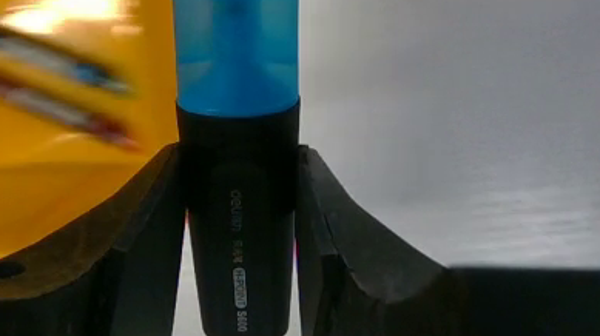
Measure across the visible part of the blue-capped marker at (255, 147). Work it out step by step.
Actual size: about 2.4 cm
Endpoints: (182, 148), (297, 147)
Size in pixels = sqrt((297 - 182)^2 + (148 - 147)^2) = 115 px
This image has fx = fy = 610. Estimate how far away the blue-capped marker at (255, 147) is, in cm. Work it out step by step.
Depth = focal length * actual size / size in pixels = 610 * 2.4 / 115 = 12.7 cm
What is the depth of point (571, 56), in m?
0.22
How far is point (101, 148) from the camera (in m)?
0.25
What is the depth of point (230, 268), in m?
0.14
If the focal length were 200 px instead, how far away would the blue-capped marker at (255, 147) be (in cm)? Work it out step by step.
Depth = focal length * actual size / size in pixels = 200 * 2.4 / 115 = 4.2 cm
